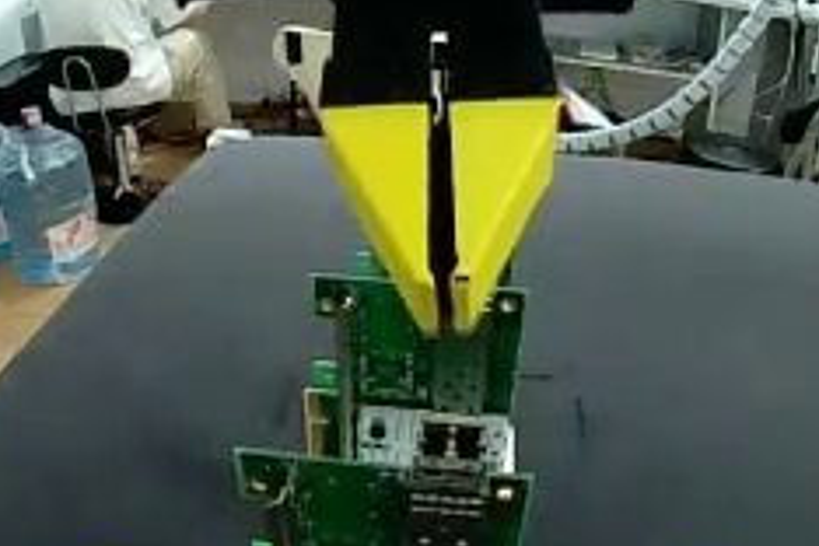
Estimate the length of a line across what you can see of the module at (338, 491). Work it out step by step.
Physical size ≈ 6.5 cm
Opposite edges: (236, 473), (521, 525)
Size in the image = √((521 − 236)² + (525 − 473)²) = 290 px
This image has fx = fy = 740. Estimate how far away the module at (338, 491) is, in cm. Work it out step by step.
Depth = focal length × physical size ÷ size in the image = 740 × 6.5 ÷ 290 = 16.6 cm
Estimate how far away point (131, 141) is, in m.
2.245
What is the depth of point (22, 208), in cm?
182.1
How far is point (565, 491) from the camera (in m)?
0.348
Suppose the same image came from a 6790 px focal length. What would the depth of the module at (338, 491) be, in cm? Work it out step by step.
Depth = focal length × physical size ÷ size in the image = 6790 × 6.5 ÷ 290 = 152.2 cm
